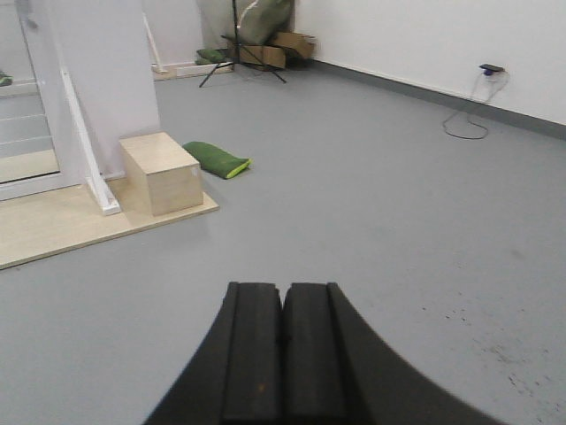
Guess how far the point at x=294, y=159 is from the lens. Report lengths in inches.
100.0

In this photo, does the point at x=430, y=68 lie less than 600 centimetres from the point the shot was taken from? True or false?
True.

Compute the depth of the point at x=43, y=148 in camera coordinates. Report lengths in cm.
207.8

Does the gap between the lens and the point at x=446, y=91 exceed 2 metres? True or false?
True.

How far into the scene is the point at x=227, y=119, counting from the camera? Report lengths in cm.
322.4

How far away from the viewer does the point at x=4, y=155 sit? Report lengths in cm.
199.9

